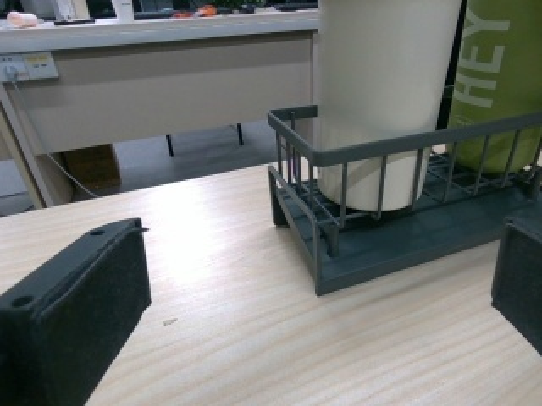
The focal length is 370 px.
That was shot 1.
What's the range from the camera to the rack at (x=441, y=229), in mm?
The camera sees the rack at (x=441, y=229) at a depth of 274mm.
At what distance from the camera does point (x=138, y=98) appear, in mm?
Point (x=138, y=98) lies at roughly 1413mm from the camera.
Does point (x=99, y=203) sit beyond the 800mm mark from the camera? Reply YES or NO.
NO
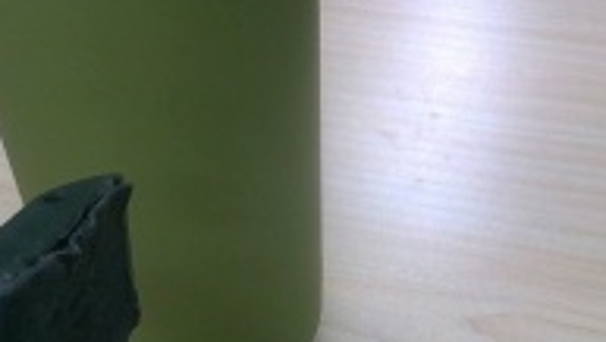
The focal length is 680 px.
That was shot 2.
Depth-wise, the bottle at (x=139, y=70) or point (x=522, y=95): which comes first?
The bottle at (x=139, y=70) and point (x=522, y=95) differ in depth, and the closer of them is the bottle at (x=139, y=70).
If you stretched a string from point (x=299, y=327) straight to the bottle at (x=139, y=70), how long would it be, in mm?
The segment joining point (x=299, y=327) and the bottle at (x=139, y=70) has a length of 88mm.
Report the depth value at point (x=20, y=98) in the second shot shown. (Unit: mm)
From the lens, point (x=20, y=98) in the second shot shown is about 127mm away.
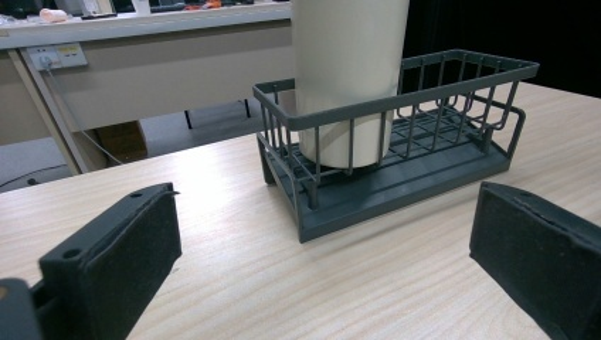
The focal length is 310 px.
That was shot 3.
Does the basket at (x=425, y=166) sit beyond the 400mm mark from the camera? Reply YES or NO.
NO
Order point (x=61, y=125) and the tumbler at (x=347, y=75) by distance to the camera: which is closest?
Between point (x=61, y=125) and the tumbler at (x=347, y=75), the one more in the foreground is the tumbler at (x=347, y=75).
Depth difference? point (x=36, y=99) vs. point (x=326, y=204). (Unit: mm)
The difference in camera distance, point (x=36, y=99) minus point (x=326, y=204), is 958mm.
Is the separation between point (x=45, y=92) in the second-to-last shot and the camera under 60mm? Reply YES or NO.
NO
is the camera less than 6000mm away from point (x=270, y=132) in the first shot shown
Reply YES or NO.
YES
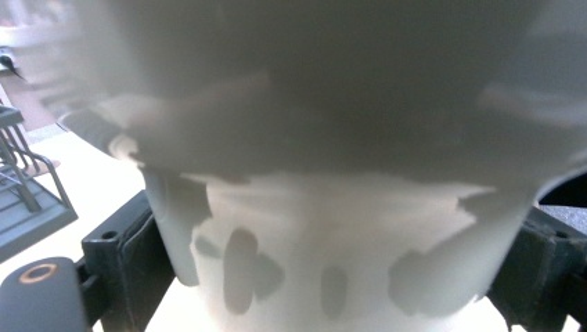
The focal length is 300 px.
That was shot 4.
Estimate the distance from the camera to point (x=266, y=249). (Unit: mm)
In camera coordinates, point (x=266, y=249) has a depth of 56mm.
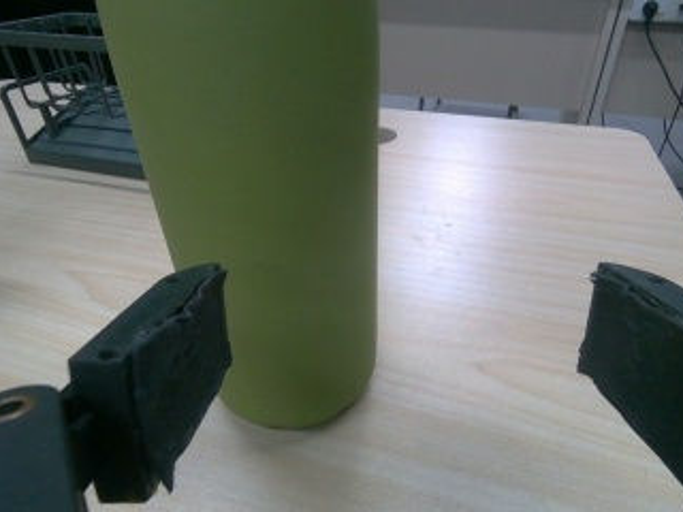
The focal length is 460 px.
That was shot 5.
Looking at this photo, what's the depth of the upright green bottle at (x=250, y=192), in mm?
The upright green bottle at (x=250, y=192) is at a depth of 120mm.
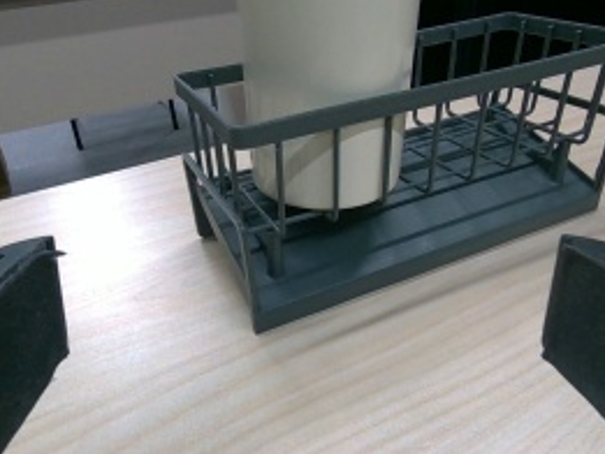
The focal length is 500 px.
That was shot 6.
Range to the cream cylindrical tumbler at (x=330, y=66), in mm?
The cream cylindrical tumbler at (x=330, y=66) has a depth from the camera of 204mm.
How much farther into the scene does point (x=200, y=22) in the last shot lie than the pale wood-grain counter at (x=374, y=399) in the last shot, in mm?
The depth of point (x=200, y=22) in the last shot exceeds that of the pale wood-grain counter at (x=374, y=399) in the last shot by 1243mm.
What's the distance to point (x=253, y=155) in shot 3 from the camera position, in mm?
Point (x=253, y=155) in shot 3 is at a depth of 375mm.
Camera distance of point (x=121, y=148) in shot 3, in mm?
Along the camera's viewing axis, point (x=121, y=148) in shot 3 is 1730mm out.
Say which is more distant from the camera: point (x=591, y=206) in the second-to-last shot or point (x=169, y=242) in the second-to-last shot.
When point (x=591, y=206) in the second-to-last shot and point (x=169, y=242) in the second-to-last shot are compared by camera distance, the farther is point (x=591, y=206) in the second-to-last shot.
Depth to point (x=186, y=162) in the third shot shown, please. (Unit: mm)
By my estimate, point (x=186, y=162) in the third shot shown is 370mm from the camera.
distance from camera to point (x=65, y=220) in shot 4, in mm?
From where the picture was taken, point (x=65, y=220) in shot 4 is about 261mm away.
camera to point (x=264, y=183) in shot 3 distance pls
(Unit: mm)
Point (x=264, y=183) in shot 3 has a depth from the camera of 319mm.
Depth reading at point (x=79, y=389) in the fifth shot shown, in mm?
Along the camera's viewing axis, point (x=79, y=389) in the fifth shot shown is 64mm out.
